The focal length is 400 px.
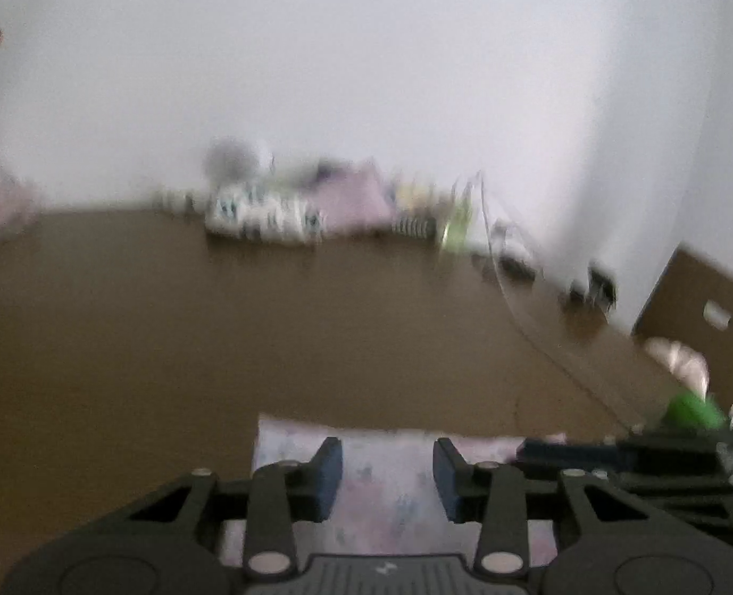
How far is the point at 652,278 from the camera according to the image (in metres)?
1.111

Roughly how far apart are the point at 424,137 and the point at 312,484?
2.477 feet

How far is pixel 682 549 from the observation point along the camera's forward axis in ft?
0.136

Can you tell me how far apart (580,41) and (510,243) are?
1.850 feet

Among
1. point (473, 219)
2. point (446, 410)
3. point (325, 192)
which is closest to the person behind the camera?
point (446, 410)

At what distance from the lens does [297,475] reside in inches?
3.89

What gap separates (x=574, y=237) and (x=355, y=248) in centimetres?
67.6

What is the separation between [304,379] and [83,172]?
645 mm

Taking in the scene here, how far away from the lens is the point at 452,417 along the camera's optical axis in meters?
0.262

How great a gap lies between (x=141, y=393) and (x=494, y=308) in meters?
0.409

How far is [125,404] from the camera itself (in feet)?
0.671

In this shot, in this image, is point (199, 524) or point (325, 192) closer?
point (199, 524)

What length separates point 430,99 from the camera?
0.708m

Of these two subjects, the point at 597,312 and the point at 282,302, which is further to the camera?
the point at 597,312

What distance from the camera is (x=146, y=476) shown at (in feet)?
0.539

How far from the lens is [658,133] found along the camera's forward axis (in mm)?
867

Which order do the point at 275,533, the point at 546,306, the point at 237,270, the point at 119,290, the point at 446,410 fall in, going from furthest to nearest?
the point at 546,306
the point at 237,270
the point at 119,290
the point at 446,410
the point at 275,533

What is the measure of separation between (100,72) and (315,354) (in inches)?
26.46

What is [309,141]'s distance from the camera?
68.9 cm

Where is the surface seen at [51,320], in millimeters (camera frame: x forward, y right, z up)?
(262, -273, -8)

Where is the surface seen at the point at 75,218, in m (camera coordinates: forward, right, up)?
(0.524, -0.487, 0.151)

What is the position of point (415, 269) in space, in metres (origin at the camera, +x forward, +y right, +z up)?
(0.555, 0.068, 0.040)

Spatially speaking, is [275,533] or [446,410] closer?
[275,533]
